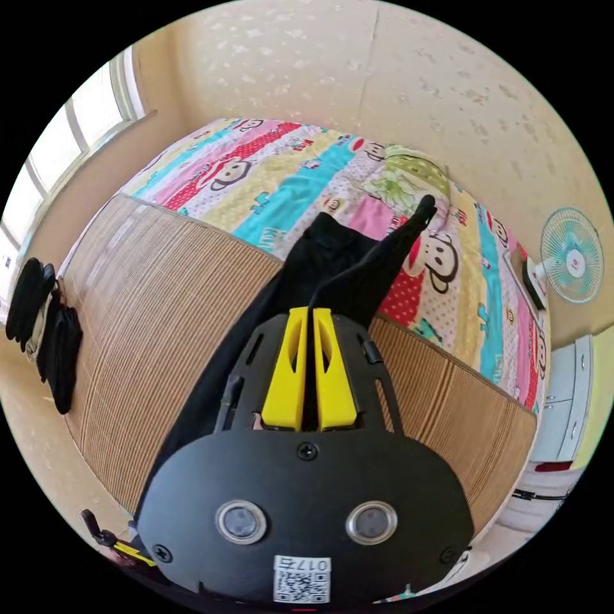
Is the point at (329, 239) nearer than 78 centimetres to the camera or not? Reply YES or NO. YES
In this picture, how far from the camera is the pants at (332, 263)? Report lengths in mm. It's about 327 millimetres away.
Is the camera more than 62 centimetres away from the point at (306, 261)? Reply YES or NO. NO
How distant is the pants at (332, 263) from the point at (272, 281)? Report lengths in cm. approx 11.8 centimetres
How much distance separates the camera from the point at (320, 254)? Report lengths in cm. I'd estimate 33.4 centimetres.
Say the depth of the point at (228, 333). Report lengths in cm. It's about 28.7 centimetres away.
